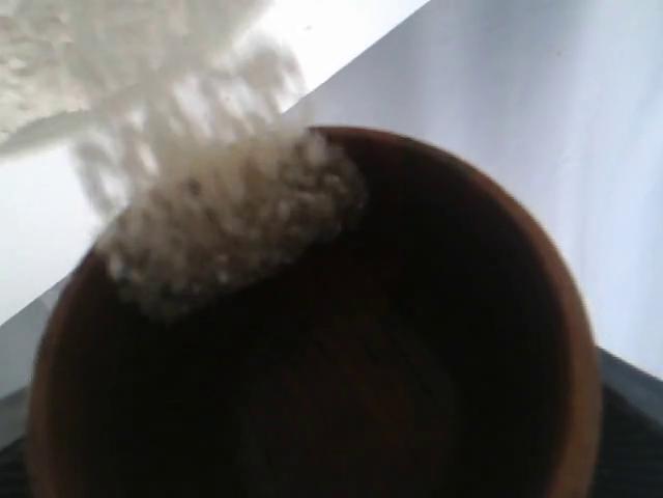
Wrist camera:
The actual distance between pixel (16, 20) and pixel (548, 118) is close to 0.491 meters.
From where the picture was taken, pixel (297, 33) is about 0.272 meters away.
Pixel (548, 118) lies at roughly 0.499 meters from the camera.
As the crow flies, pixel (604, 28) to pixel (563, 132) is 0.098 meters.
